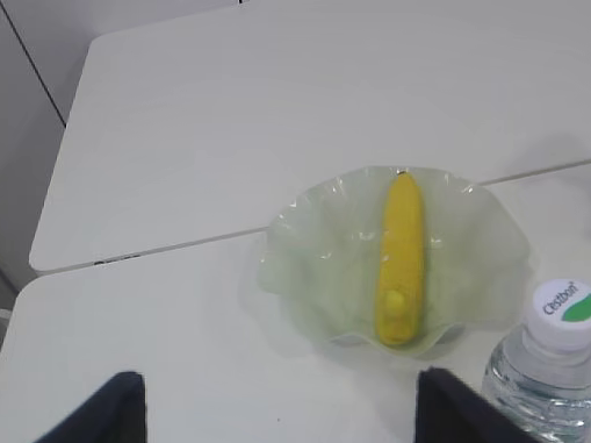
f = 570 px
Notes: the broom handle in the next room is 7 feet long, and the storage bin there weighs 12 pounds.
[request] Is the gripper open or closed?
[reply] Open
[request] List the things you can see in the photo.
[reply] Bowl, yellow object, bottle, white tables, gripper fingers
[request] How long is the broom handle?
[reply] The broom handle is 7 feet long.
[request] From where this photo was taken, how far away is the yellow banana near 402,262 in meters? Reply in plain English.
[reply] The image puts the yellow banana near 402,262 at a depth of 0.477m.
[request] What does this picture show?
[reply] A long yellow object lies in a pale green wavy-edged bowl on a white table, with a clear, white-capped bottle nearby and dark gripper fingers at the bottom edge.
